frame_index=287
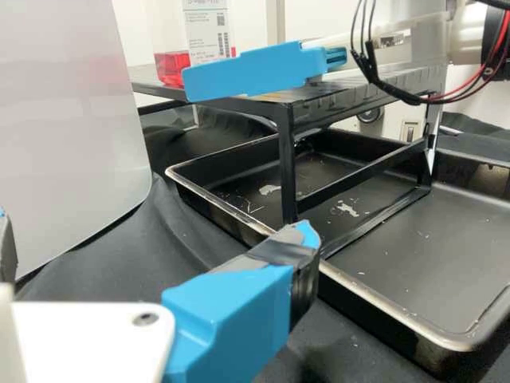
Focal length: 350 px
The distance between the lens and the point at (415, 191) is 17.4 inches.
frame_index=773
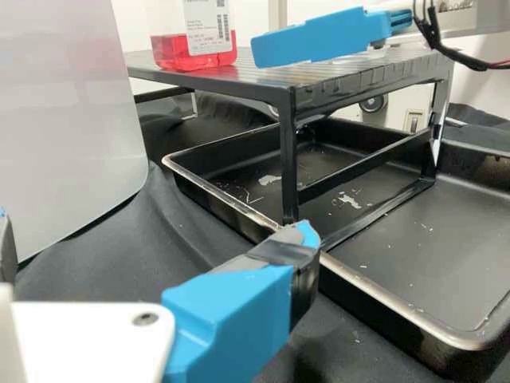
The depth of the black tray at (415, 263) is 12.1 inches.
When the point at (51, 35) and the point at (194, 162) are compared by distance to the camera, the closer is the point at (51, 35).
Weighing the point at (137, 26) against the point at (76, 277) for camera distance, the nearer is the point at (76, 277).
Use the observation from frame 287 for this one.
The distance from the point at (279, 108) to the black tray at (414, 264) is 7.5 inches.
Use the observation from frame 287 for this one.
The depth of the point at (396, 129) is 22.4 inches.
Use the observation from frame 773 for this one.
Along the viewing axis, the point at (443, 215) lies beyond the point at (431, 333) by 6.7 inches.
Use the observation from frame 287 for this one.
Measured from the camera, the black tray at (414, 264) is 12.7 inches away.
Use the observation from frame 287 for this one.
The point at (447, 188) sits 17.4 inches from the camera.
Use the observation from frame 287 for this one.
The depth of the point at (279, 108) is 10.2 inches.
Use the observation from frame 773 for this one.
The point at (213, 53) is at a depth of 14.5 inches.
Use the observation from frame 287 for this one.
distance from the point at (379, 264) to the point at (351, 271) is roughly 1.1 inches
